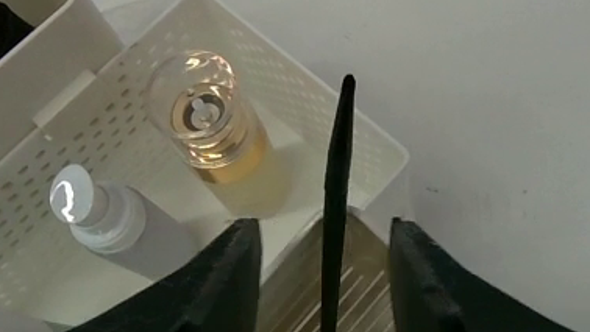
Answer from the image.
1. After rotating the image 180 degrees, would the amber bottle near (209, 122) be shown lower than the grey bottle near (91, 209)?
yes
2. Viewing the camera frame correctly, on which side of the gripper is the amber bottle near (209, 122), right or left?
left
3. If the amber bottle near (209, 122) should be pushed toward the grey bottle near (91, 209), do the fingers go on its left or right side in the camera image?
right
